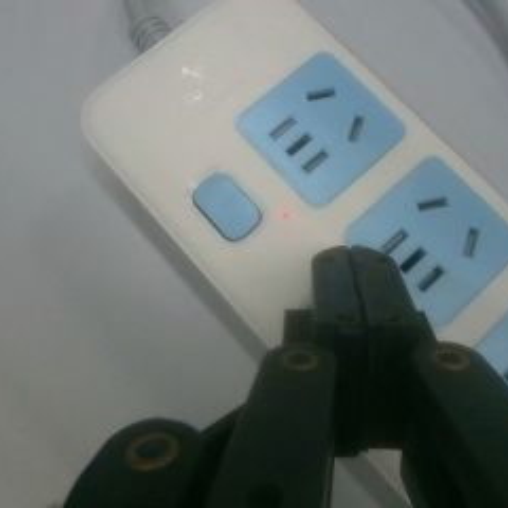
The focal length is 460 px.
For horizontal centring in the photo, must the power strip travel left or right?
Answer:
left
Which way, left or right, should the blue switch be dragged across the image to reach the power strip?
Answer:
right
